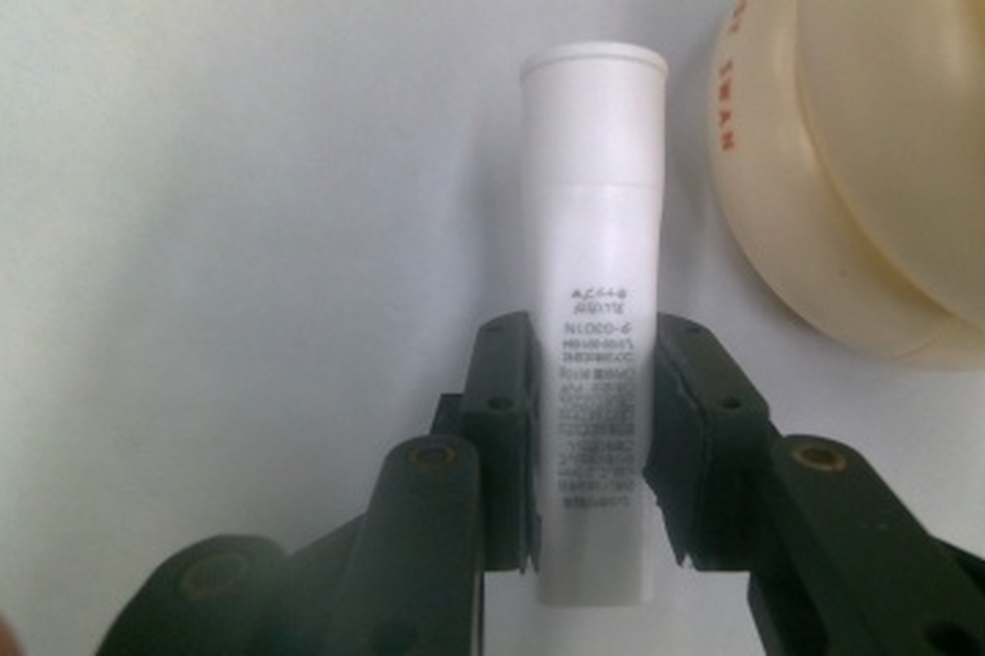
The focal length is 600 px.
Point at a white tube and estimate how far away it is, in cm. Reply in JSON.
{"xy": [595, 83], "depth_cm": 7.7}
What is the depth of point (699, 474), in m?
0.069
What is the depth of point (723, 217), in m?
0.135
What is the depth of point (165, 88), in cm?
11.6
